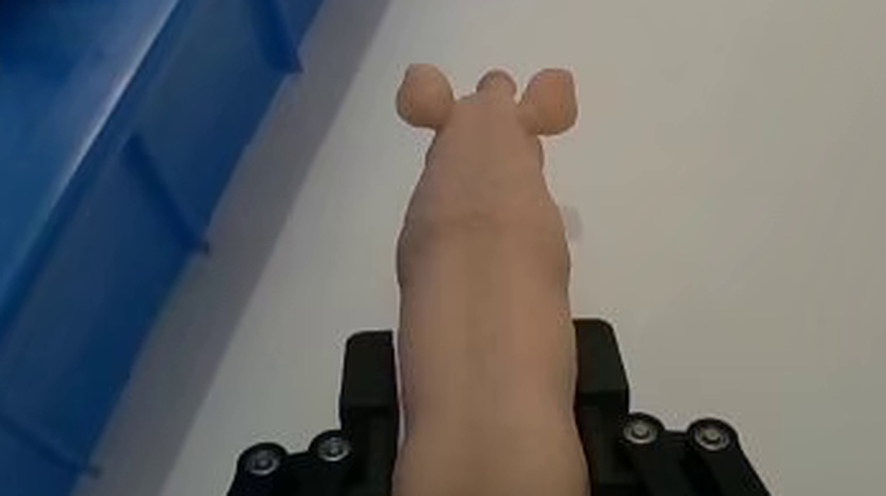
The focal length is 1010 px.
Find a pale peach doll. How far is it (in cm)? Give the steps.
Pixel: (487, 232)
Endpoints: (398, 317), (571, 317)
Span in pixels = 571 - 398 = 173 px
Actual span ≈ 2.7 cm
Distance = focal length × actual span / span in pixels = 1010 × 2.7 / 173 = 15.8 cm
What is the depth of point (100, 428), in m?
0.185
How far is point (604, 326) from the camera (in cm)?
16.5
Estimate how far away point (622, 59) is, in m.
0.234
